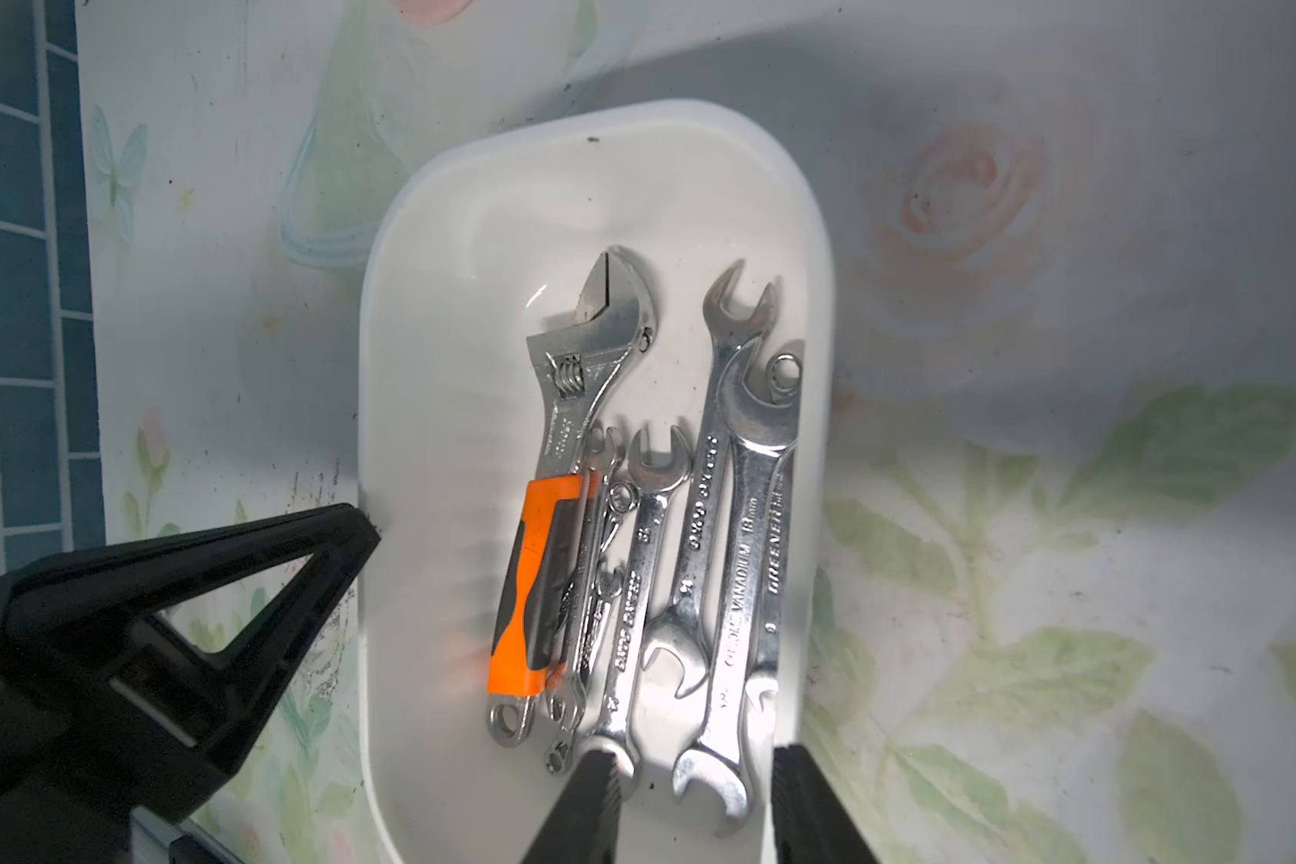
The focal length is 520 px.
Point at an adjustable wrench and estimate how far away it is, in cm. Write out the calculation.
Pixel: (584, 354)
Edges: (491, 655), (617, 252)
Apparent span = √((617 − 491)² + (655 − 252)²) = 422 px
Real span ≈ 16.8 cm
Depth = focal length × real span / apparent span = 520 × 16.8 / 422 = 20.7 cm
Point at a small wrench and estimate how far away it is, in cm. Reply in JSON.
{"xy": [656, 481], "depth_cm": 20.1}
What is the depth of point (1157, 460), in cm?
14.1
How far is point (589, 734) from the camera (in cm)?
22.3
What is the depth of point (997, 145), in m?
0.153
